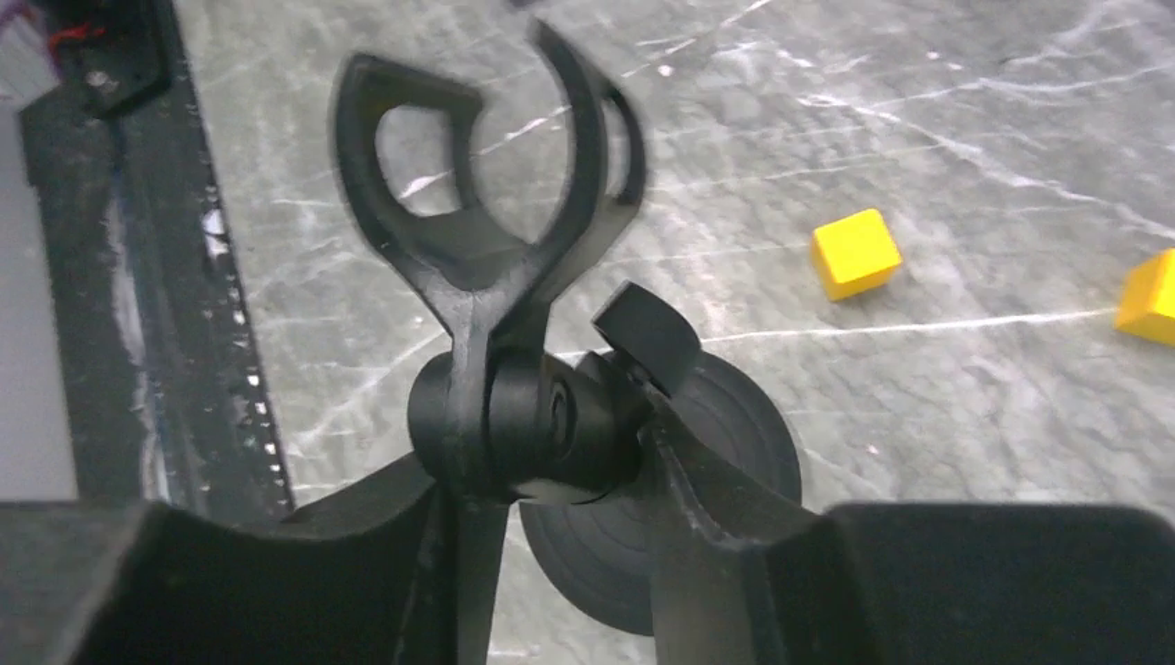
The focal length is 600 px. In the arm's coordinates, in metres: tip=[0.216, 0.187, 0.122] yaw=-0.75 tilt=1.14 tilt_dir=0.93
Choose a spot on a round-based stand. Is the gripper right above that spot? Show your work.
Round-based stand: at (585, 539)
Where the gripper would land: (575, 405)
Offset right in the picture ≈ -0.025 m
Offset up in the picture ≈ -0.040 m
Picture right, in the arm's axes = (cos(yaw), sin(yaw)) = (cos(-0.75), sin(-0.75)) = (0.732, -0.682)
Picture up, in the arm's axes = (-sin(yaw), cos(yaw)) = (0.682, 0.732)
Move = offset right × picture right + offset up × picture up = -0.025 × (0.732, -0.682) + (-0.040) × (0.682, 0.732) = (-0.046, -0.012) m
Target = tip + move = (0.216, 0.187) + (-0.046, -0.012) = (0.170, 0.175) m
Length of the move = √((-0.046)² + (-0.012)²) = 0.048 m
Lined up (within 0.02 m)? 0.048 ≥ 0.02, so no
